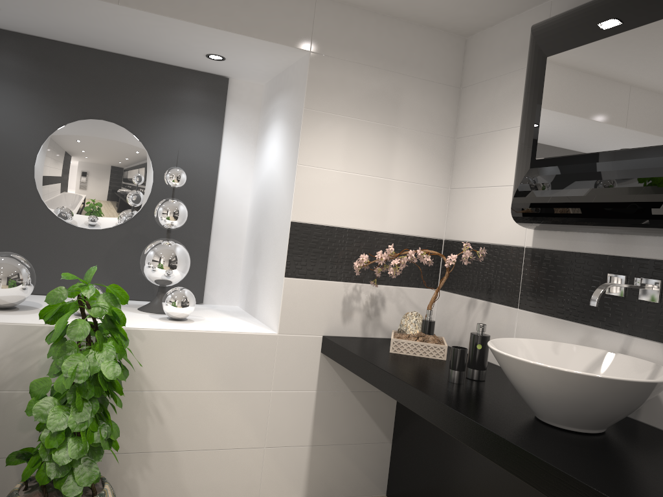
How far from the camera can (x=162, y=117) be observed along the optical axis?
3.36 metres

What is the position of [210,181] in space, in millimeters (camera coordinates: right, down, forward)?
(-732, -292, 3478)

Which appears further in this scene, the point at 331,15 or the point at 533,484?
the point at 331,15

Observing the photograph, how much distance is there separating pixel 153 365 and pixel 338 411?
3.19ft

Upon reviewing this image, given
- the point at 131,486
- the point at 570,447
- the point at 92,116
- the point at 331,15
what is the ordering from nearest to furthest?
the point at 570,447
the point at 131,486
the point at 331,15
the point at 92,116

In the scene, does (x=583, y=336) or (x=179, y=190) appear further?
(x=179, y=190)

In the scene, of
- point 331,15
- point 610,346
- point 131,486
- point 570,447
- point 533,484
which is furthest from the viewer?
point 331,15

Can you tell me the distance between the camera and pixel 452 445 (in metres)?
2.60

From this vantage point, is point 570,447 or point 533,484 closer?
point 533,484

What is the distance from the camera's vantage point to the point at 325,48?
2.86m

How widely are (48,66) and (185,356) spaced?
1.77 meters

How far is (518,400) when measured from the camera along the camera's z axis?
2054 mm

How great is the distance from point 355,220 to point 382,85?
723mm

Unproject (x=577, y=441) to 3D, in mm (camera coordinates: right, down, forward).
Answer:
(717, 615, 1670)

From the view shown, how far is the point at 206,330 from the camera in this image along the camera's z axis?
2694 mm

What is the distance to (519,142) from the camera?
2.34 m

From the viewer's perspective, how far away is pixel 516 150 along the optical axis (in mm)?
2696

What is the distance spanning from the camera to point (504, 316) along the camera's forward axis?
265 cm

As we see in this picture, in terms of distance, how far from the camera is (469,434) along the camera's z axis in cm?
176

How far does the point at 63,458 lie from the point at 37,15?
2.02 metres

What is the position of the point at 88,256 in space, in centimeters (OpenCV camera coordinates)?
(-137, 15, 323)

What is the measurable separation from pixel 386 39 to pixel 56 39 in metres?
1.78

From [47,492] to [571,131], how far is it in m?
2.35
